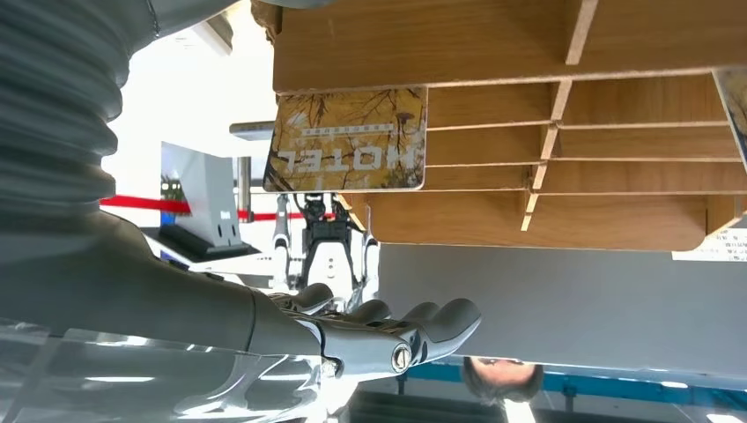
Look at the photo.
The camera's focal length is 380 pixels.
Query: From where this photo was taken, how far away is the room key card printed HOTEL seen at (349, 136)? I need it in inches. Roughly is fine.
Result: Estimated at 5 in.
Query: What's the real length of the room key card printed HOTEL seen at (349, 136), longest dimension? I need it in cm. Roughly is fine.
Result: Around 6 cm long.
